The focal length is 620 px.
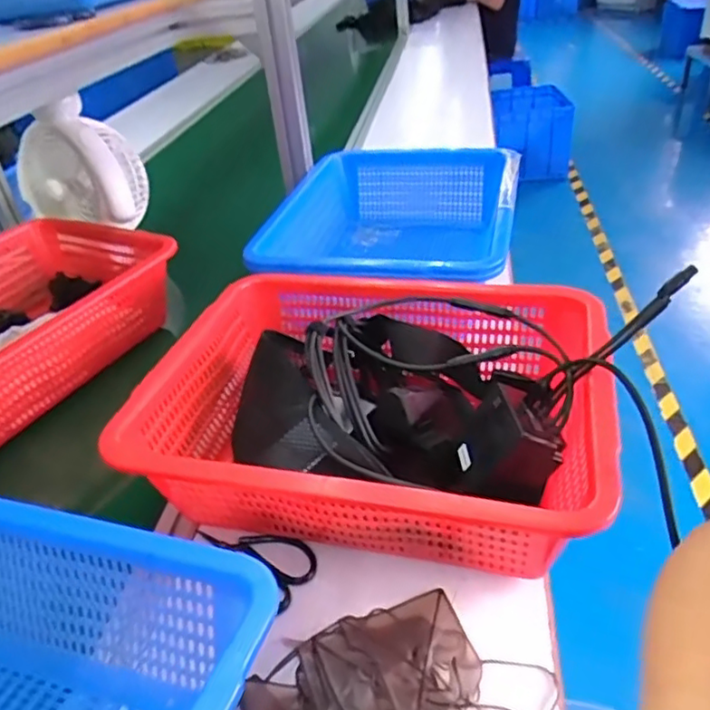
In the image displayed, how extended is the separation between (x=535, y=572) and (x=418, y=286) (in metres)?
0.300

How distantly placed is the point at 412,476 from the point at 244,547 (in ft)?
0.520

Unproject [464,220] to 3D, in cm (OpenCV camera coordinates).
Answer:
(17.0, -20.9, 96.9)

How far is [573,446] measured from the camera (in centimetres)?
50.8

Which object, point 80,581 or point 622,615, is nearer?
point 80,581

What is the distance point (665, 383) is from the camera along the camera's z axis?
1.707 metres

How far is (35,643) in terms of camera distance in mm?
468

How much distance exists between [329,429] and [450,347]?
6.48 inches

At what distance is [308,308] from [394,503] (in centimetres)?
31.7

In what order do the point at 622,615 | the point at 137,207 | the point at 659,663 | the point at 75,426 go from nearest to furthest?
the point at 659,663 → the point at 622,615 → the point at 75,426 → the point at 137,207

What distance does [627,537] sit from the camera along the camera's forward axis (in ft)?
1.749

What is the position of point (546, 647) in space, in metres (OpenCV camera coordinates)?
(0.136, 0.209, 0.443)

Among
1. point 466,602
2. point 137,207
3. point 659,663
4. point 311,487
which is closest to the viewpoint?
point 659,663

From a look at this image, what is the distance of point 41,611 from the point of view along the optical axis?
46.2 centimetres

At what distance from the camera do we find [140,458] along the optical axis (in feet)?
1.543

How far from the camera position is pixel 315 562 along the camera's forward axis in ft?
1.700

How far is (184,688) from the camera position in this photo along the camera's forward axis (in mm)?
431

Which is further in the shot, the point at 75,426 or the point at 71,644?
the point at 75,426

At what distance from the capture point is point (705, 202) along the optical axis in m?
2.365

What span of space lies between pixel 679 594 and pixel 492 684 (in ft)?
0.622

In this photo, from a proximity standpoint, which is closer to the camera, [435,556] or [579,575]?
[435,556]

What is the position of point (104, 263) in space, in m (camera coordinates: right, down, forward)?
(-0.365, -0.134, 0.908)

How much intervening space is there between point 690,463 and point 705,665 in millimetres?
1390
